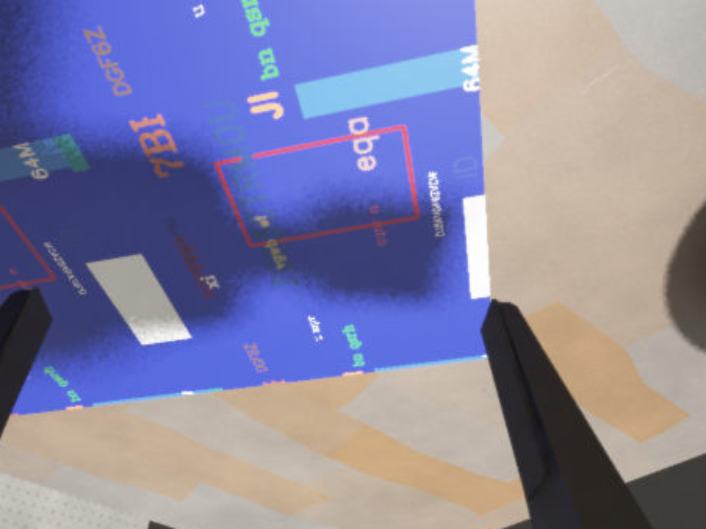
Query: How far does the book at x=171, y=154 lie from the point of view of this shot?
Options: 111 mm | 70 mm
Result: 111 mm
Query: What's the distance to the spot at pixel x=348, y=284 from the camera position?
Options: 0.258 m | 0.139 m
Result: 0.139 m
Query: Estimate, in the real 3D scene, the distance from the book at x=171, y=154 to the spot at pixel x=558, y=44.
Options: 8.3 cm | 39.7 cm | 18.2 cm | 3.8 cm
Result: 8.3 cm
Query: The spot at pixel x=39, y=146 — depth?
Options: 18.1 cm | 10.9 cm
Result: 10.9 cm
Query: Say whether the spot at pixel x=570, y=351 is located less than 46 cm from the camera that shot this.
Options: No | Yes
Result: Yes
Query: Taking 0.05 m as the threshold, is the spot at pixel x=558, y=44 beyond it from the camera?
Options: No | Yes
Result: Yes
